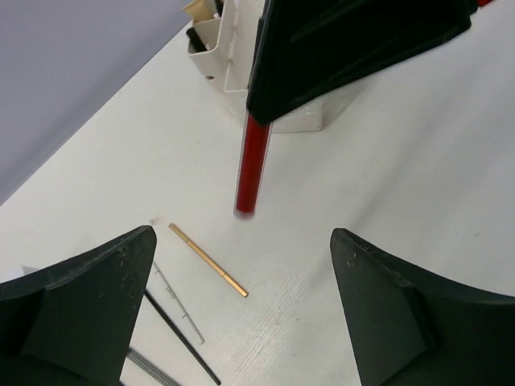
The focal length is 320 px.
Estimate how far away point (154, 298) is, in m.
0.42
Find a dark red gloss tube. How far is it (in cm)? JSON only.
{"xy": [256, 136], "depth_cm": 14.2}
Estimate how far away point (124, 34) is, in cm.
56.9
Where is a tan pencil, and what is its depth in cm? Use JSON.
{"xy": [172, 227], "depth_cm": 45.0}
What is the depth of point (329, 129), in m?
0.46
